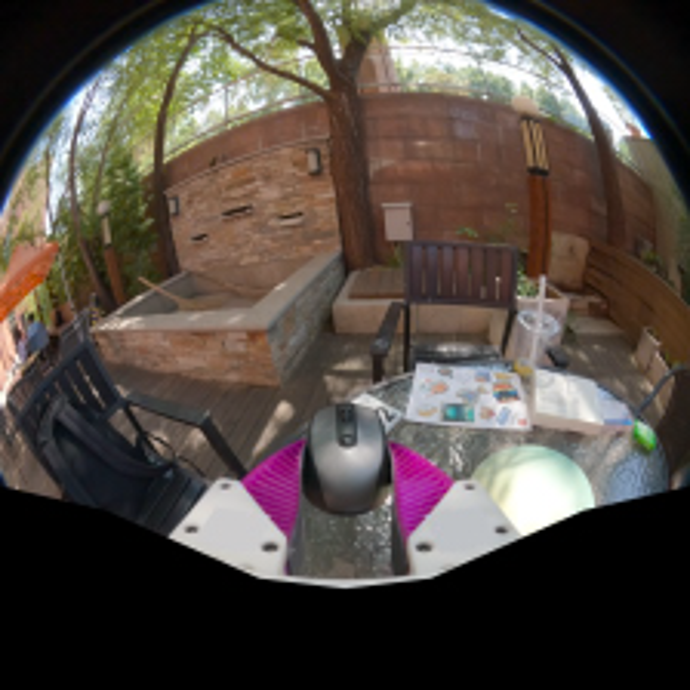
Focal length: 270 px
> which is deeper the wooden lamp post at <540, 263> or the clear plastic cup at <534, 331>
The more distant is the wooden lamp post.
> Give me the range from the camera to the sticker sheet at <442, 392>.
That's 0.435 meters.
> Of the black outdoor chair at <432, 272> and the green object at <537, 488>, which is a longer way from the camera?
The black outdoor chair, I'd say.
